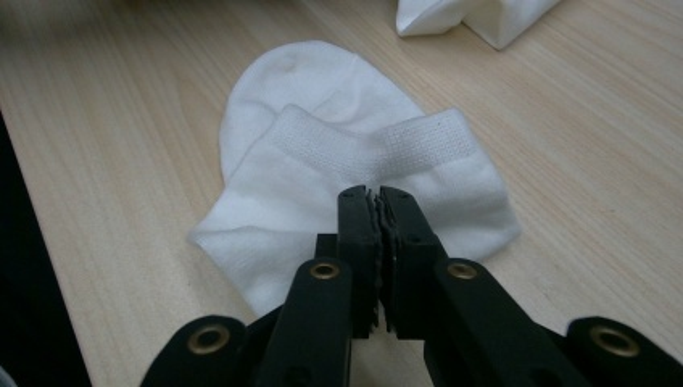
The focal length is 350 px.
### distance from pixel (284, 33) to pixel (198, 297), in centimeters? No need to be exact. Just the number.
12

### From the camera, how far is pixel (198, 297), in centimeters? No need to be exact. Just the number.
11

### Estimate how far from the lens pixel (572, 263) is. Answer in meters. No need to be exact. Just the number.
0.11

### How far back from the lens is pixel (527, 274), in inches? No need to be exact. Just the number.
4

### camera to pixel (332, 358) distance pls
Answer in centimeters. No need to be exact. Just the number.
5

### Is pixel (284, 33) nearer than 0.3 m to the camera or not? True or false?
true

